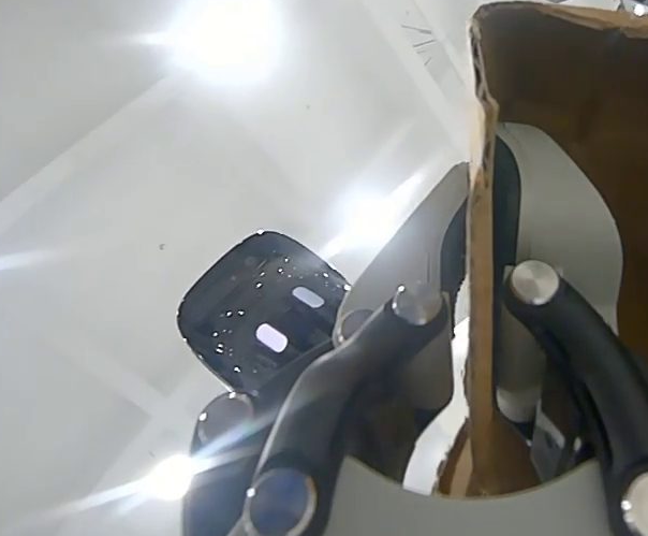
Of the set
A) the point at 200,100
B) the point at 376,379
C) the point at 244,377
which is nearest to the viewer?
the point at 376,379

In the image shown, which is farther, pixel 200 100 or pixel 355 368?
pixel 200 100

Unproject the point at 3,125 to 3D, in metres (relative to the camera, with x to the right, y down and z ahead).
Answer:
(-1.946, -0.871, 3.494)

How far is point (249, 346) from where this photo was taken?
1.798 feet

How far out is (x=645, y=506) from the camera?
0.06 meters

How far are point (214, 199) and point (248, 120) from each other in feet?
2.04

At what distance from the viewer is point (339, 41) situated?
4.01 m

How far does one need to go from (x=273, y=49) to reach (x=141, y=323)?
7.015ft

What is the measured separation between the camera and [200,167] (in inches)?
152.69

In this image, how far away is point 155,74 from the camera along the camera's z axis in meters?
3.70

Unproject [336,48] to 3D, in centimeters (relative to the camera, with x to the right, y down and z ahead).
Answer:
(8.8, -174.1, 401.2)

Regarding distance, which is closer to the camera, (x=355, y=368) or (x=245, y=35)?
(x=355, y=368)

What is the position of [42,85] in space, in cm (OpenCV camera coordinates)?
(-177.2, -114.6, 352.5)

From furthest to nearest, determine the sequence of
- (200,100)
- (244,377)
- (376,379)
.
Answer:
(200,100) > (244,377) > (376,379)

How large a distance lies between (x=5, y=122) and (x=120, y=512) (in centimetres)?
260.3

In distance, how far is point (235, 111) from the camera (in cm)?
388.1

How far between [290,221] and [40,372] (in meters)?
1.81

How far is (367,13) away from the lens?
13.231 ft

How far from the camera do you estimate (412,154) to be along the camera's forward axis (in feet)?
14.17

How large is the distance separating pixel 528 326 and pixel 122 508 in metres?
4.44

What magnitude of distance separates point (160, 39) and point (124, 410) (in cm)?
250.6

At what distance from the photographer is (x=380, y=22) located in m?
4.08
